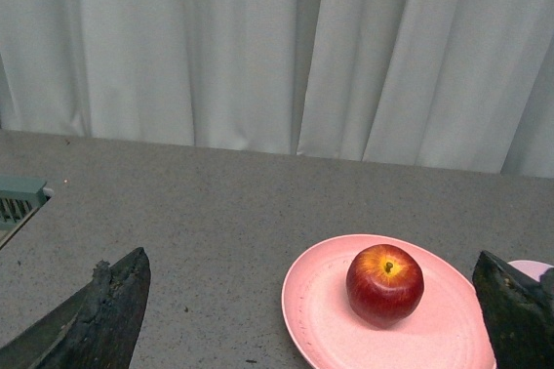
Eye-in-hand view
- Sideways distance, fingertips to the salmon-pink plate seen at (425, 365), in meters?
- Right by 0.143 meters
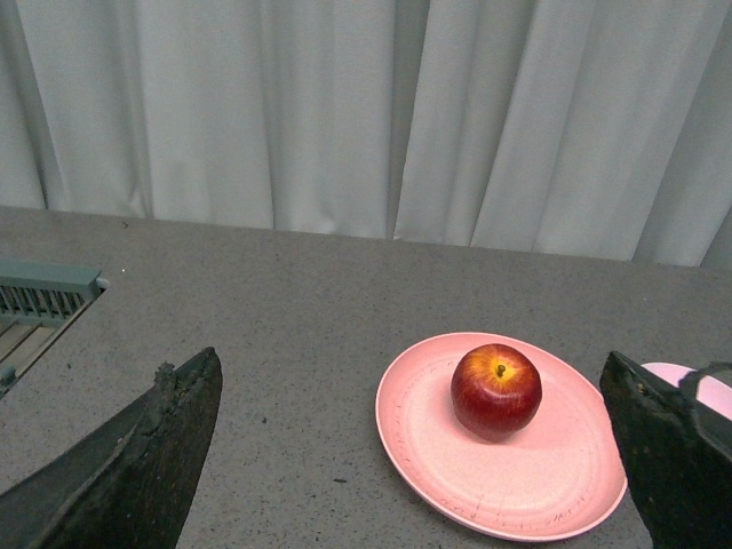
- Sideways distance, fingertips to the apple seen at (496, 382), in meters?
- Right by 0.104 meters
